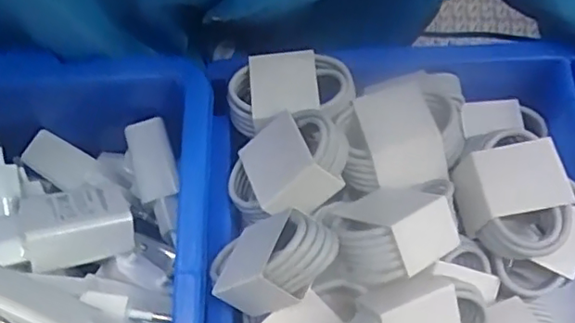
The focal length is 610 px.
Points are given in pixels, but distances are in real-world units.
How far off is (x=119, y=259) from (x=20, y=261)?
4.4 centimetres

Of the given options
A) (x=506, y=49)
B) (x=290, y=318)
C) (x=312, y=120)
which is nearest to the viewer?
(x=290, y=318)

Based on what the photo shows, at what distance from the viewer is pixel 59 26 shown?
28.5 centimetres

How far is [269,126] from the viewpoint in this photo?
11.99 inches

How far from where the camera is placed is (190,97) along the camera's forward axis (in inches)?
11.87

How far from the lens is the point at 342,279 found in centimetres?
26.2

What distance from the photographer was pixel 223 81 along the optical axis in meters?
0.335

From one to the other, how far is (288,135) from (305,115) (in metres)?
0.013

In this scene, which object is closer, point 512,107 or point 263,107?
point 263,107

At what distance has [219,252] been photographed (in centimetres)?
29.1

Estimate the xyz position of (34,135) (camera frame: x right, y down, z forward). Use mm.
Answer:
(-142, -14, 341)

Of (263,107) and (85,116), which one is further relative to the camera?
(85,116)

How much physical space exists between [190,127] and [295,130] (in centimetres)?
5.1

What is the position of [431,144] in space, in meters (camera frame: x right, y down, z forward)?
(0.072, -0.009, 0.301)

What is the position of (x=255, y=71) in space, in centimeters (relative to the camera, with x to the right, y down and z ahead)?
(-1.7, -4.7, 31.9)

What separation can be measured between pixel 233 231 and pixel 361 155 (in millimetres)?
74

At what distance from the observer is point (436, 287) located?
25.1 cm

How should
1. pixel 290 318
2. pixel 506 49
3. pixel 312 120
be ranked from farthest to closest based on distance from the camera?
pixel 506 49
pixel 312 120
pixel 290 318

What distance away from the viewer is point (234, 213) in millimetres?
307

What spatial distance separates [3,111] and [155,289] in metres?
0.141

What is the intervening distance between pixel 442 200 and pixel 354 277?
0.173 feet

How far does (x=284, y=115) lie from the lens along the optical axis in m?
0.302

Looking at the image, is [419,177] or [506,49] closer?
[419,177]
